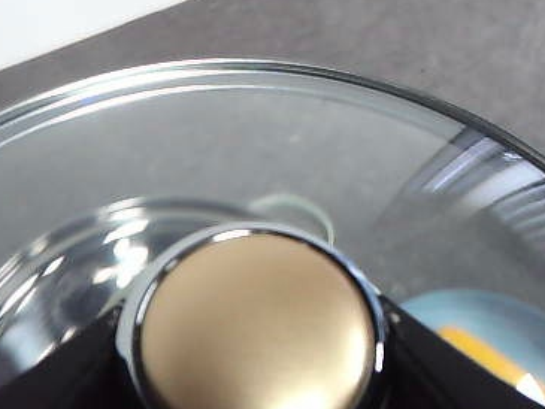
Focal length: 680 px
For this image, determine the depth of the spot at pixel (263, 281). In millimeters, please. 107 millimeters
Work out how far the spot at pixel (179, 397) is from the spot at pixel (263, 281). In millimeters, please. 22 millimeters
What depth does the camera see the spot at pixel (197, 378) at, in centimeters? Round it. 10 centimeters
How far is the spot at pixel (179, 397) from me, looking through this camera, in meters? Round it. 0.10 meters
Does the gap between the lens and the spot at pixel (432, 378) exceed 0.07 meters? yes
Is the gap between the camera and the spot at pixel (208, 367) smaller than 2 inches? no
